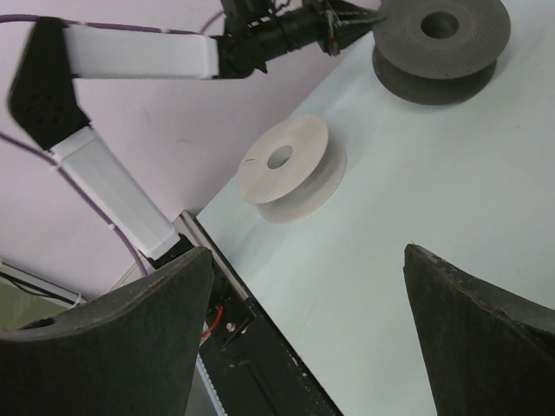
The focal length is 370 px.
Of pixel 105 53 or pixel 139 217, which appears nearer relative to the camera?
pixel 105 53

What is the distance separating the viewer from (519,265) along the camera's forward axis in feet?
1.248

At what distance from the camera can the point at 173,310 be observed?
4.22 inches

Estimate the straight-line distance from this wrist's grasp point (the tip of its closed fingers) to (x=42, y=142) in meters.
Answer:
0.383

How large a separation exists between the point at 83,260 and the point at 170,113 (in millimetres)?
369

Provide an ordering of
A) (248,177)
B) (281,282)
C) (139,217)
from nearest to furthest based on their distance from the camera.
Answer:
(139,217) < (281,282) < (248,177)

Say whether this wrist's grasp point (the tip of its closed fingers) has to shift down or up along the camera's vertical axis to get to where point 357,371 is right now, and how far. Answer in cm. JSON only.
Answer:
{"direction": "down", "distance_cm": 17.3}

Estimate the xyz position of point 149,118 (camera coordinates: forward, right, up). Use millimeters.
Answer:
(788, -260, 184)

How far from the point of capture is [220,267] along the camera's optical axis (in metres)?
0.680

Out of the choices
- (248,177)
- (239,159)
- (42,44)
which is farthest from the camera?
(239,159)

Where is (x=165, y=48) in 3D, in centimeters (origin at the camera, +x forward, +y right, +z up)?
(47.5, -13.9, 19.9)

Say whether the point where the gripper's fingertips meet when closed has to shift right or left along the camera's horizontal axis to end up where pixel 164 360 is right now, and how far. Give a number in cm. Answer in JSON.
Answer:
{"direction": "left", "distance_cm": 4.2}

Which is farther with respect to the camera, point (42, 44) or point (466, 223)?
point (466, 223)

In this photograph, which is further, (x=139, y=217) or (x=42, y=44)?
(x=139, y=217)

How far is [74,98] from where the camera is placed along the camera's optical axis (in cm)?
42.2

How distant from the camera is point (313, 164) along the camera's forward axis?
1.935 ft

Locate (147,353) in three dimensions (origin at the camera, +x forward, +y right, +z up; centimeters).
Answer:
(9.2, -3.1, -3.5)

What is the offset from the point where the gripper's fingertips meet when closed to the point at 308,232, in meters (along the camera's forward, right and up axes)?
(0.459, 0.039, -0.023)

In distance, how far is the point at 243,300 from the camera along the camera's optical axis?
1.976 feet

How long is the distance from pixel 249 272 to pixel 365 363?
270mm

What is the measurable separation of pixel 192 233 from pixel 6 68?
425 millimetres

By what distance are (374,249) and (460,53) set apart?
0.316 m

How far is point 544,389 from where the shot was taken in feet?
0.190

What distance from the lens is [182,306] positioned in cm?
11.4

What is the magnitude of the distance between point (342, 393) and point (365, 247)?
19.3 centimetres

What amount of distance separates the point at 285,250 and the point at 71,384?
0.556m

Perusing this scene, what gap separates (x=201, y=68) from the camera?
51.1 cm
